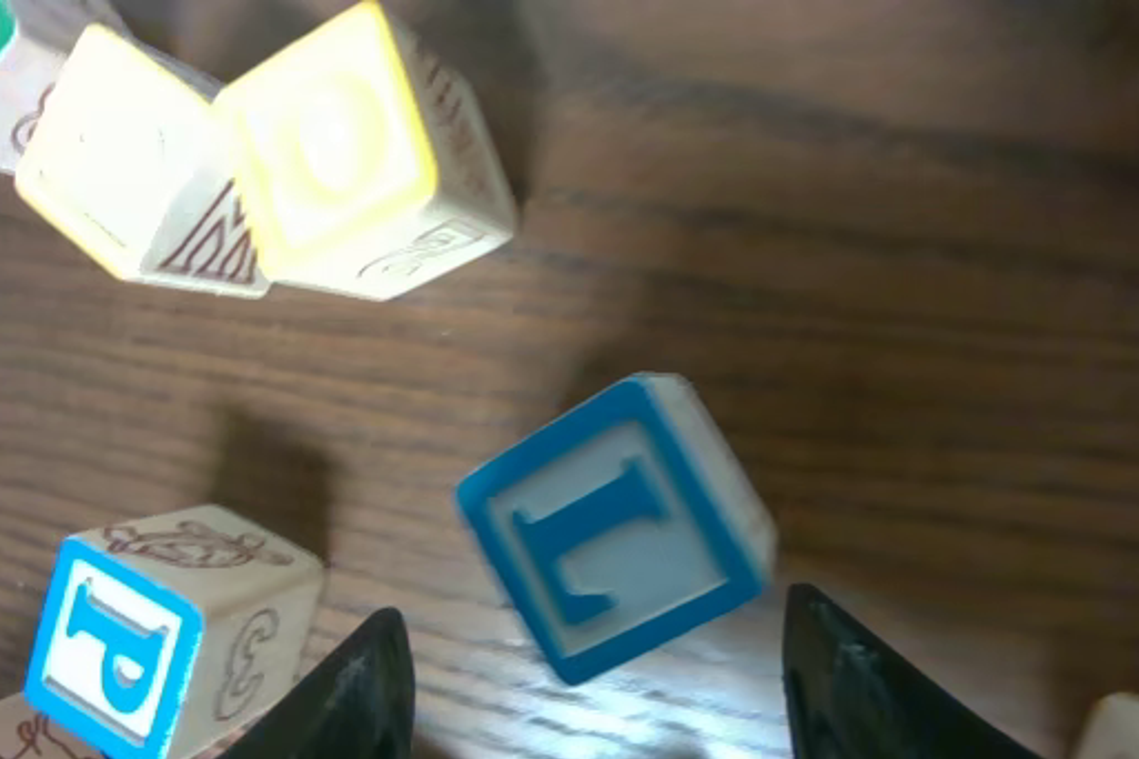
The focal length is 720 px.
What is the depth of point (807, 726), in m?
0.09
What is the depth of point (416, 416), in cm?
12.9
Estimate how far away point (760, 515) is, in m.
0.11
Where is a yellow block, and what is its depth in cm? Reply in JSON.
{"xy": [378, 203], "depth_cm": 9.6}
